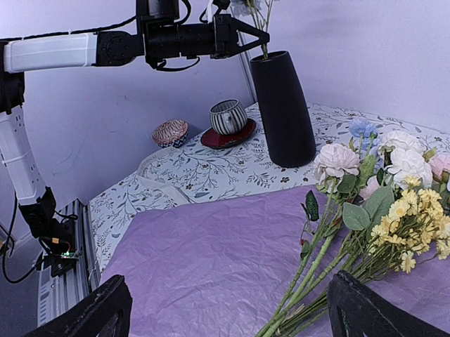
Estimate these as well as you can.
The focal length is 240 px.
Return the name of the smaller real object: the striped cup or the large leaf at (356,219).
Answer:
large leaf
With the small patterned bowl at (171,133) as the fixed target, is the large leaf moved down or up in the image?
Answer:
up
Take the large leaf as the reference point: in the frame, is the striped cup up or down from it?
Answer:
up
